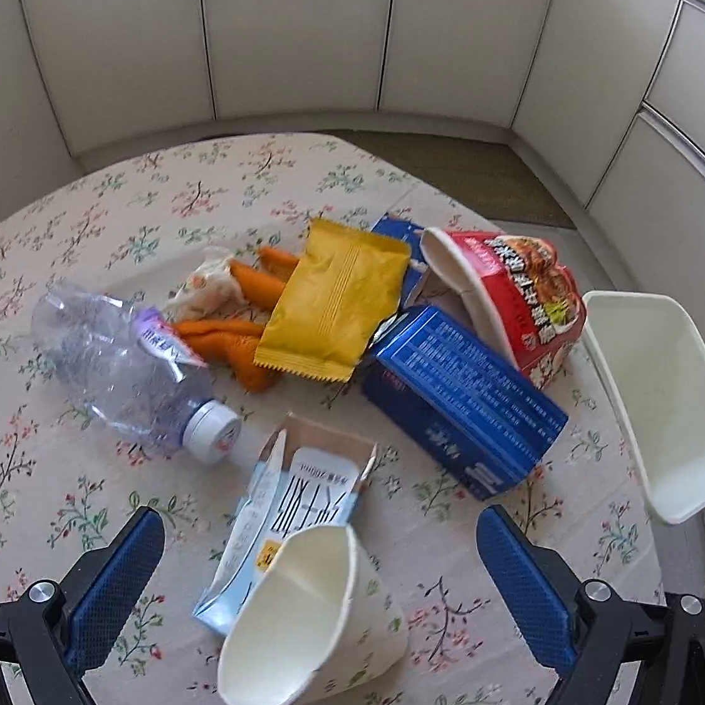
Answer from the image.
To place the blue box at (x=460, y=400) at the yellow packet, the robot would have to move it horizontally to the left in the image.
Pushing the white square bin at (x=644, y=344) to the blue box at (x=460, y=400) moves it, in depth from the camera, closer
Since the yellow packet won't move, the white square bin at (x=644, y=344) must go to the left in the image to meet it.
In terms of distance from the viewer, the yellow packet is, compared with the white square bin at (x=644, y=344), closer.
To reach the small carton at (x=307, y=482), the blue box at (x=460, y=400) would have to move horizontally in the image, toward the left.
